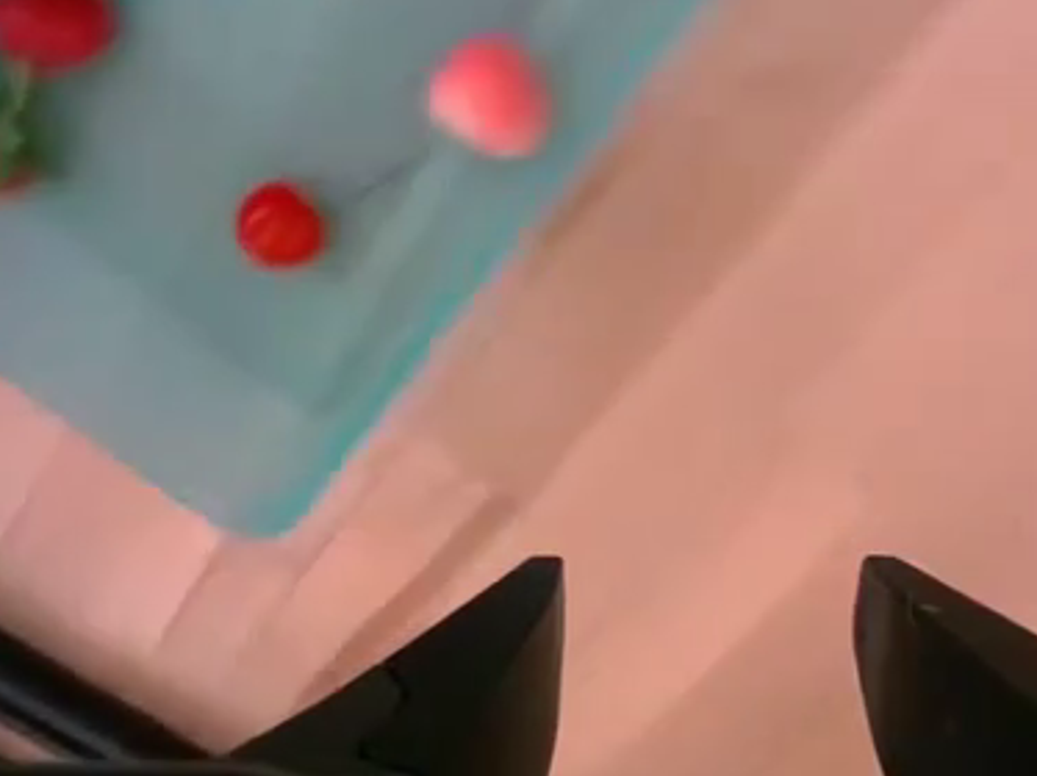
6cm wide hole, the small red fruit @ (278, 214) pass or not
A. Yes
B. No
A. Yes

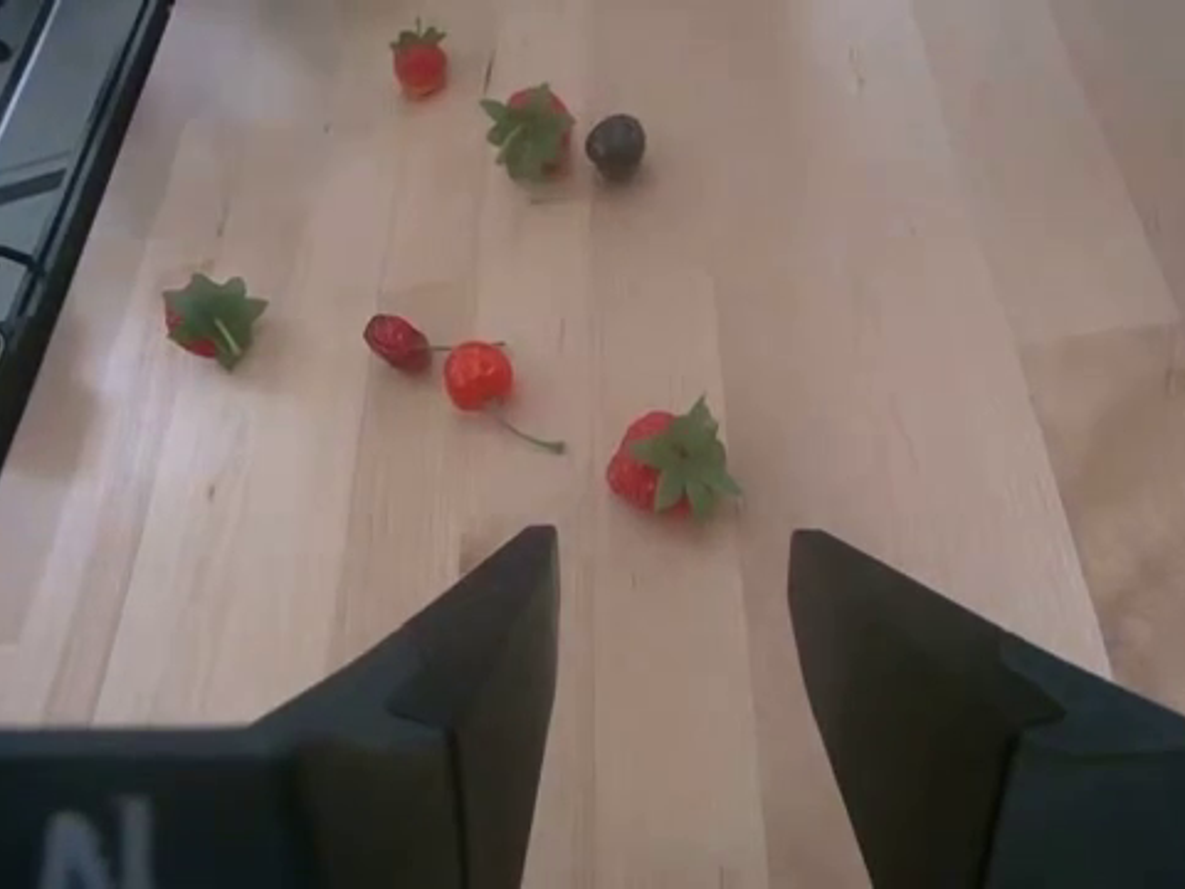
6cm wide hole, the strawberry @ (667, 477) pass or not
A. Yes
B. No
A. Yes

